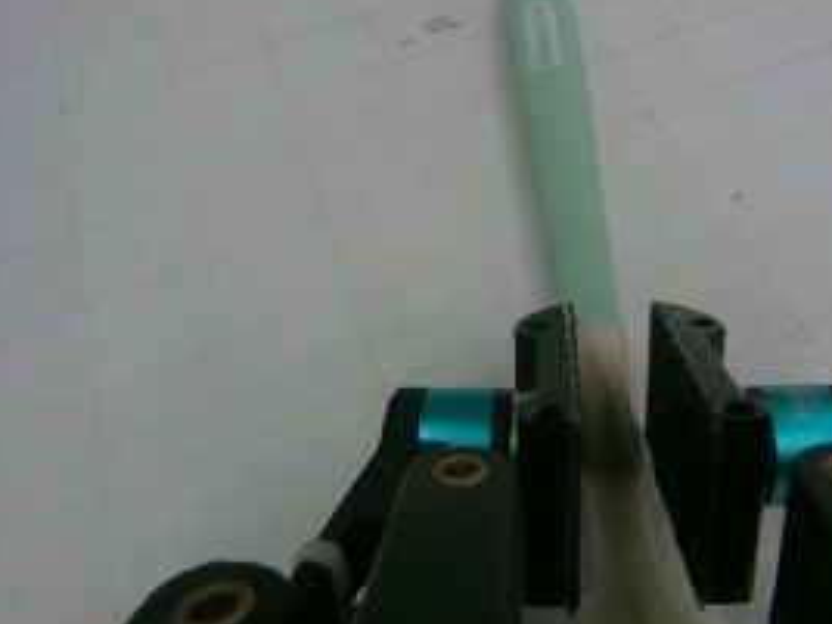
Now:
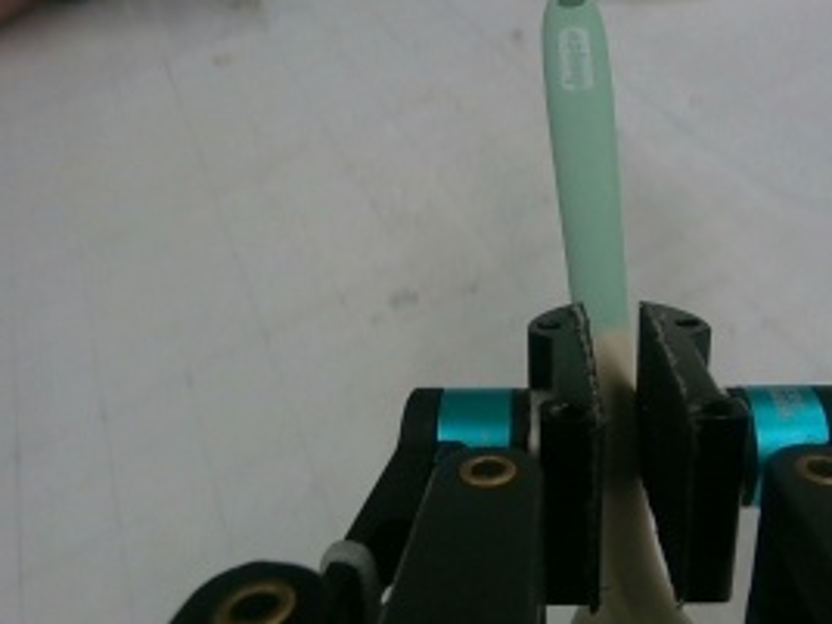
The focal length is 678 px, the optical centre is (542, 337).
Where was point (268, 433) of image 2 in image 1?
[267, 150]
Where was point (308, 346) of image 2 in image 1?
[323, 63]
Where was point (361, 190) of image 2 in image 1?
out of view
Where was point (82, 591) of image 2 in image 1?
[29, 294]
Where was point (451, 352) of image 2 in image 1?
[497, 88]
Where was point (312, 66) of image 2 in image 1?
out of view
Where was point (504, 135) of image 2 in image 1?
out of view
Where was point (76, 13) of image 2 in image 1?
out of view
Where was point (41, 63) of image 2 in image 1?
out of view
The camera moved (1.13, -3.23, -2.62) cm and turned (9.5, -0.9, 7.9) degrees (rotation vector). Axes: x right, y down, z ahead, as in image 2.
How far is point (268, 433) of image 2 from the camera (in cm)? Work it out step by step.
Same point in image 1: (267, 150)
Lens distortion: small
With the camera's turn undone = (267, 150) rotated by (-9.5, 0.9, -7.9) degrees = (272, 304)
Disparity in y = 304 - 433 = -129 px
Pixels from centre = 304 - 337 = -33 px
Depth = (focal length * move down - pixels from centre * move ahead) / disparity = (678 * (-3.23) - (-33) * (-2.62)) / (-129) = (-2189.94 - 86.46) / (-129) = -2276.4 / (-129) = 17.6 cm
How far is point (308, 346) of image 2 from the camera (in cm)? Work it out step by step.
Same point in image 1: (323, 63)
Lens distortion: small
With the camera's turn undone = (323, 63) rotated by (-9.5, 0.9, -7.9) degrees = (318, 217)
Disparity in y = 217 - 346 = -129 px
Pixels from centre = 217 - 337 = -120 px
Depth = (focal length * move down - pixels from centre * move ahead) / disparity = (678 * (-3.23) - (-120) * (-2.62)) / (-129) = (-2189.94 - 314.4) / (-129) = -2504.34 / (-129) = 19.4 cm
